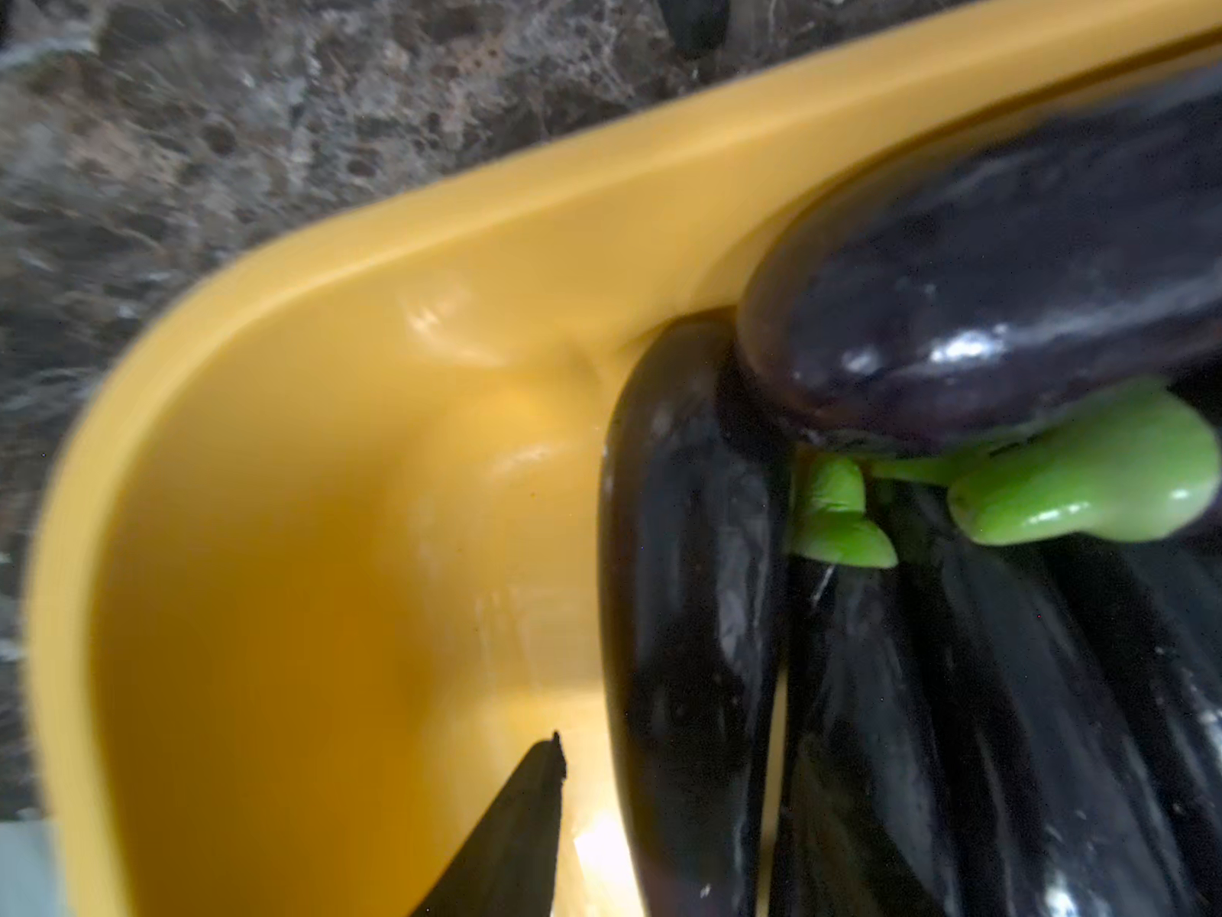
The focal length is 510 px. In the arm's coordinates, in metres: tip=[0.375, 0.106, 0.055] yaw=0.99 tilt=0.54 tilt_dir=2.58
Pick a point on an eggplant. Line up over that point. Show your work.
Eggplant: pixel (688, 596)
Where the gripper would land: (671, 764)
Offset right in the image: about 0.003 m
Offset up in the image: about 0.030 m
Image right, in the arm's axes = (cos(yaw), sin(yaw)) = (cos(0.99), sin(0.99)) = (0.549, 0.836)
Image up, in the arm's axes = (-sin(yaw), cos(yaw)) = (-0.836, 0.549)
Move = offset right * image right + offset up * image up = 0.003 * (0.549, 0.836) + 0.030 * (-0.836, 0.549) = (-0.023, 0.019) m
Target = tip + move = (0.375, 0.106) + (-0.023, 0.019) = (0.352, 0.125) m
Distance to move = sqrt((-0.023)^2 + 0.019^2) = 0.030 m
Already lined up (within 0.02 m)? 0.030 >= 0.02, so no
